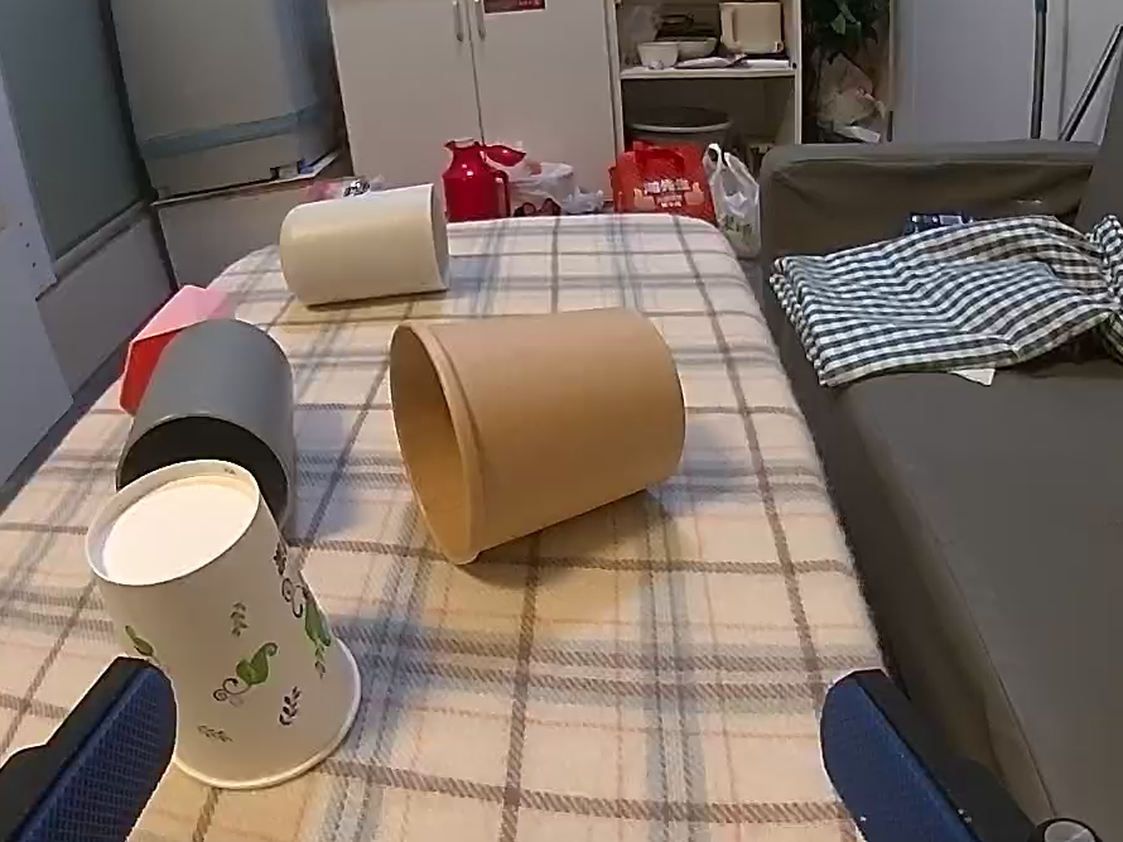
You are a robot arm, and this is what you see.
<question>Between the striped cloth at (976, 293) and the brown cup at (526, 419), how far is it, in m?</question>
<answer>about 0.780 m</answer>
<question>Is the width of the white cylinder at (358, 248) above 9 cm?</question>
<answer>nope</answer>
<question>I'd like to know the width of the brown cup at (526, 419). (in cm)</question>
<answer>about 7.3 cm</answer>
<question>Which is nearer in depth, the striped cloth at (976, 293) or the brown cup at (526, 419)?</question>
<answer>the brown cup</answer>
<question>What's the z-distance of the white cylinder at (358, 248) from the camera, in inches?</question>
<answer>about 18.5 in</answer>
